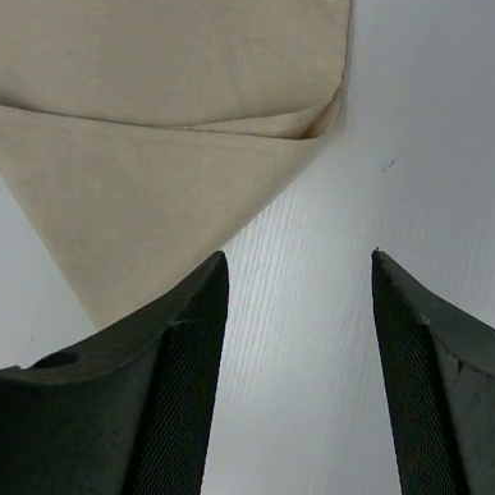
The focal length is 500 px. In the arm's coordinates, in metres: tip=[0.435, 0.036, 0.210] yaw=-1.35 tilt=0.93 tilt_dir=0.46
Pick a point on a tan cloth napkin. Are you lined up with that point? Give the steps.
Tan cloth napkin: pixel (143, 79)
Where the gripper would land, going straight down: (388, 226)
Error right in the image ≈ -0.192 m
Error up in the image ≈ 0.113 m
Image right, in the arm's axes = (cos(yaw), sin(yaw)) = (cos(-1.35), sin(-1.35)) = (0.219, -0.976)
Image up, in the arm's axes = (-sin(yaw), cos(yaw)) = (0.976, 0.219)
Move = error right · image right + error up · image up = -0.192 · (0.219, -0.976) + 0.113 · (0.976, 0.219) = (0.068, 0.212) m
New position = tip + move = (0.435, 0.036) + (0.068, 0.212) = (0.503, 0.248) m
Length of the move = √(0.068² + 0.212²) = 0.223 m
Lined up (within 0.02 m)? 0.223 ≥ 0.02, so no
